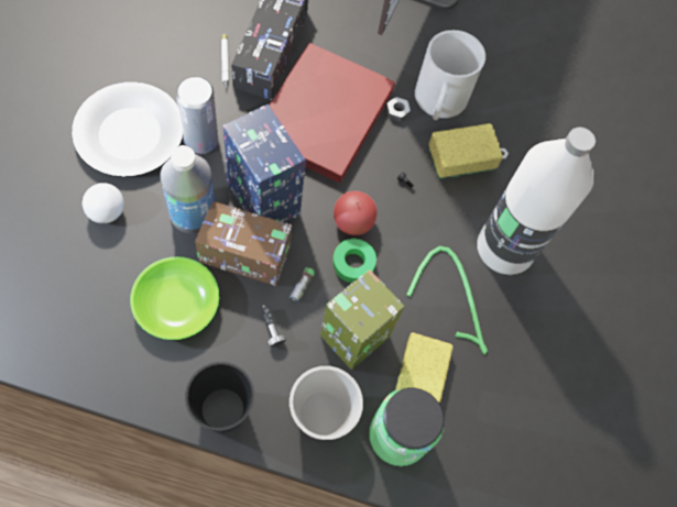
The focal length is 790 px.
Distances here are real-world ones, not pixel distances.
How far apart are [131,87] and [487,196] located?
1.915ft

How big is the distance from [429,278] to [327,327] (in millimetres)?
192

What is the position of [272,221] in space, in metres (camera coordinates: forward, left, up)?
(1.095, 0.092, 0.045)

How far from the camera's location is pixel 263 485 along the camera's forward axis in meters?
1.718

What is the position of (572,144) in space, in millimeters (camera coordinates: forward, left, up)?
(905, -268, 125)

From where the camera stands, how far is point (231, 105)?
4.109 feet

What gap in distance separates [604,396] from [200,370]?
561 mm

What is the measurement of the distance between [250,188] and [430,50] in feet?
1.243

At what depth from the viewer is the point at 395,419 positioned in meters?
0.955

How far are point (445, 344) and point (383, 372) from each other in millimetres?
93

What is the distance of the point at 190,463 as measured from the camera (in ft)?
5.650

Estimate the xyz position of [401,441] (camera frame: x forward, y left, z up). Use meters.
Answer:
(0.945, -0.074, -0.223)

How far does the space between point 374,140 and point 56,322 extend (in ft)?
1.811

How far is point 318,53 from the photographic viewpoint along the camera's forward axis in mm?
1275

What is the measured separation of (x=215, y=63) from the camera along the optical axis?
1.282 meters

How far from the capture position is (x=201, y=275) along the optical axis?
111.6 cm

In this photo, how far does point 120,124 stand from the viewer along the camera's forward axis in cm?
121.6

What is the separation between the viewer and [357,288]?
39.66 inches
